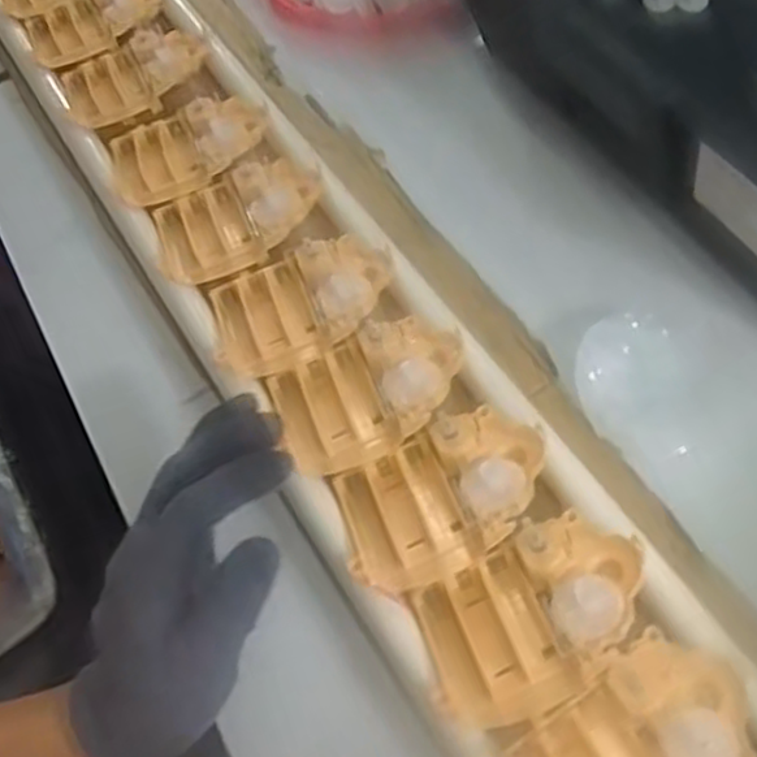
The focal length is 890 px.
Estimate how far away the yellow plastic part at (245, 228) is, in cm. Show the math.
Opposite edges: (162, 267), (314, 182)
True size ≈ 10.2 cm
Size in the image = √((314 − 162)² + (267 − 182)²) = 174 px
Depth = focal length × true size ÷ size in the image = 890 × 10.2 ÷ 174 = 52.2 cm
